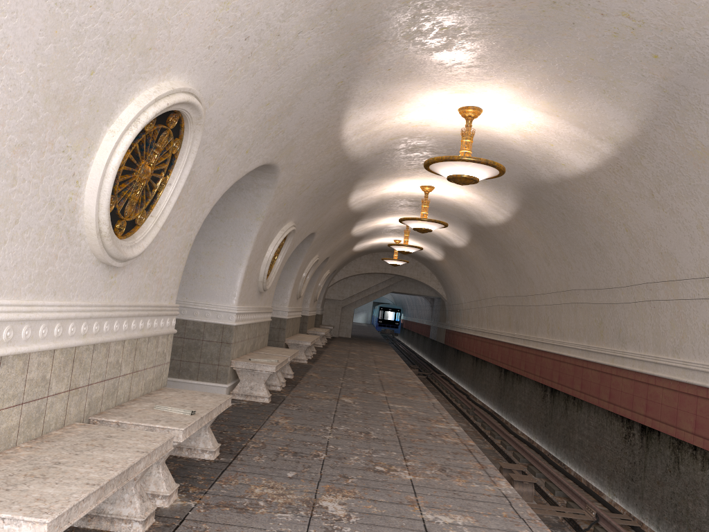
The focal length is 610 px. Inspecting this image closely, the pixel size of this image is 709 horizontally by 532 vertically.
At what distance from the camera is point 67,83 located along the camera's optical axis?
2773 millimetres

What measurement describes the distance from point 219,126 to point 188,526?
9.28ft

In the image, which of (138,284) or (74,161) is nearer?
(74,161)

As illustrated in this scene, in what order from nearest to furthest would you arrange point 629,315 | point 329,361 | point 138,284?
point 138,284
point 629,315
point 329,361

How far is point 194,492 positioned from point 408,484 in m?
1.77

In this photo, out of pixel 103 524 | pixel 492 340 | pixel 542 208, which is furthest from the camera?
pixel 492 340

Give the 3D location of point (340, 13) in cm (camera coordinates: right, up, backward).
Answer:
(-11, 187, -455)

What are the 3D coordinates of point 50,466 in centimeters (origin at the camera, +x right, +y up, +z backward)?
(-138, -91, -279)

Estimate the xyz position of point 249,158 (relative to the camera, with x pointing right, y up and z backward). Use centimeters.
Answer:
(-100, 103, -585)

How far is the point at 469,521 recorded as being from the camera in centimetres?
429

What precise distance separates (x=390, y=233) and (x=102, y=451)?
1748 centimetres

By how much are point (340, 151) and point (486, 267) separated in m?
9.61

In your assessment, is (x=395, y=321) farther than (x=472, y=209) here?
Yes

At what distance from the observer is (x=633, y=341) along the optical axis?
8748 mm

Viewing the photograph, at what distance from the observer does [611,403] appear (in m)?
9.32

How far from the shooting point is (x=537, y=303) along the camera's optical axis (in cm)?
1337

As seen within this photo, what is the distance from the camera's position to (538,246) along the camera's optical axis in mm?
11940

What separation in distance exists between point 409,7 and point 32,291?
3.51 m

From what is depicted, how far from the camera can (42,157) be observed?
2835mm

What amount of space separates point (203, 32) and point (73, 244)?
1.42 meters

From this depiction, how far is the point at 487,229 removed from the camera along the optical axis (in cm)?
1408

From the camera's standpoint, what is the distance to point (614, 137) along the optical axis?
685cm

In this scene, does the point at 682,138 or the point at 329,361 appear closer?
the point at 682,138
